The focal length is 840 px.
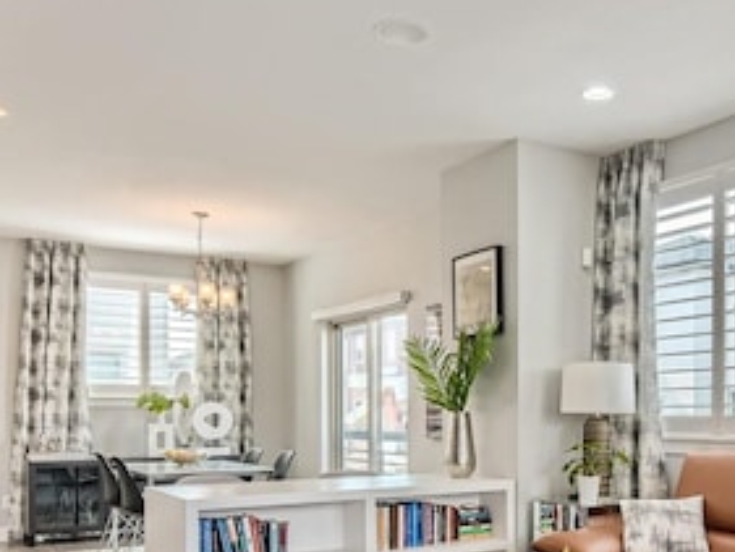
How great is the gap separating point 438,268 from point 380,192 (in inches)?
31.1

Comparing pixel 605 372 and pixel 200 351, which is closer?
pixel 605 372

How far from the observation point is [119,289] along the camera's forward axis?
8.56m

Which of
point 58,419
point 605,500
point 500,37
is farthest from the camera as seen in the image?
point 58,419

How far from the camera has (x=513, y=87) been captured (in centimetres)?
413

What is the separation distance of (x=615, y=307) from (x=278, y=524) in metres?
2.20

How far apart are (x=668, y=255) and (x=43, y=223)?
5.14 meters

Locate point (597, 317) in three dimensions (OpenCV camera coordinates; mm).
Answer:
(1362, 239, 4846)

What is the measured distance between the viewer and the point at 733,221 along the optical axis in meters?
4.23

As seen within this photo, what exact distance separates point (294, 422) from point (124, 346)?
1750 millimetres

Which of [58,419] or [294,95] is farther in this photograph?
[58,419]

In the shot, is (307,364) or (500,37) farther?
(307,364)

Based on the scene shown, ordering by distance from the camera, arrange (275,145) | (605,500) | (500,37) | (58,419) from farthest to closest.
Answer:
1. (58,419)
2. (275,145)
3. (605,500)
4. (500,37)

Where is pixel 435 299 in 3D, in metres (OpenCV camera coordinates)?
(0.53, 0.19, 6.46)

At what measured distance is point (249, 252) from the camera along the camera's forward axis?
8656 millimetres

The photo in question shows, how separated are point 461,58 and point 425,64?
18cm

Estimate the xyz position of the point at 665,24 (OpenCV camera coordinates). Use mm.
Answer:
(1202, -1003, 3386)

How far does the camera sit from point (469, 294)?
513 cm

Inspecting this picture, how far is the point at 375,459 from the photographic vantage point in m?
7.56

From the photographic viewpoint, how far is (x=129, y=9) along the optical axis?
363 cm

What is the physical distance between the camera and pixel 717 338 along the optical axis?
4223 mm

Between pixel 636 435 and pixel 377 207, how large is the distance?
2946 mm

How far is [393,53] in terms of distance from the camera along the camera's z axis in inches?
152
